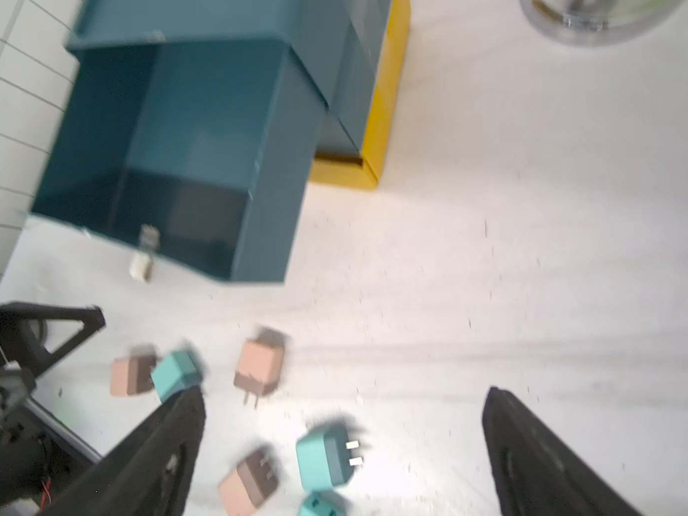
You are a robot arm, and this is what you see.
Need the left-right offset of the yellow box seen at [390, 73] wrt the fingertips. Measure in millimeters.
Just about 45 mm right.
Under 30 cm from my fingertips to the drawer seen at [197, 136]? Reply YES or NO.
YES
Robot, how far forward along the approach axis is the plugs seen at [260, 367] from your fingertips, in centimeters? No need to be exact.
That'd be 18 cm.
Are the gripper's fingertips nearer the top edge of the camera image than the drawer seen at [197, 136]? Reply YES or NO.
NO.
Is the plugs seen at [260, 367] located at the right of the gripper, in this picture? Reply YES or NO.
NO
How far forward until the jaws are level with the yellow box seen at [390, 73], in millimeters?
That'd be 318 mm.
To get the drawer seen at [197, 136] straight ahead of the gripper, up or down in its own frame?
Shift up.
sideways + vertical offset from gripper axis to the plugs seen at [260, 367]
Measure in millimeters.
You'd move 90 mm left and 198 mm down.
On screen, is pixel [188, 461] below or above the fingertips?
In the 2D image, pixel [188, 461] is below the fingertips.
